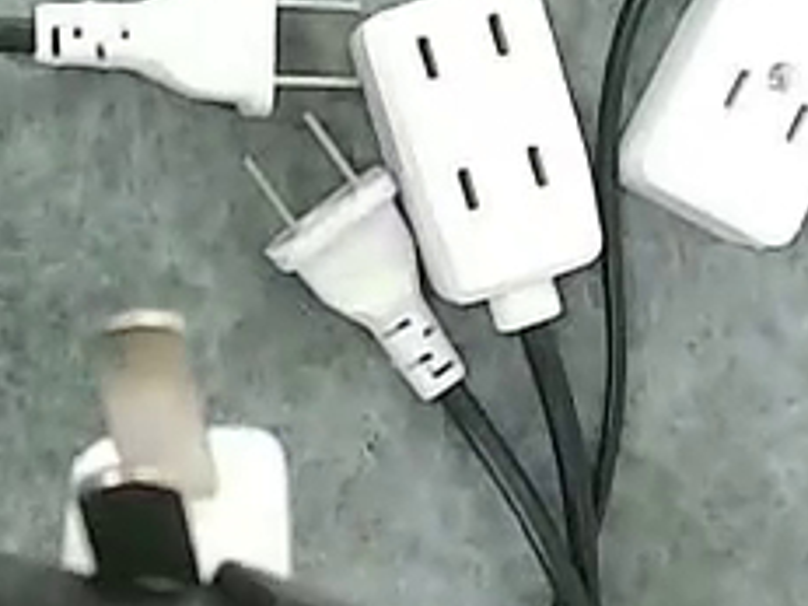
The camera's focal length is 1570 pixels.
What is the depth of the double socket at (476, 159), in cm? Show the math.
True span ≈ 3.1 cm
Edge pixels: (399, 182), (577, 131)
Span in pixels = √((577 − 399)² + (182 − 131)²) = 185 px
Distance from the camera = focal length × true span / span in pixels = 1570 × 3.1 / 185 = 26.3 cm
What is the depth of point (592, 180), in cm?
26.2
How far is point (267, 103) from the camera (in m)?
0.258
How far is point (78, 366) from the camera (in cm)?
26.9
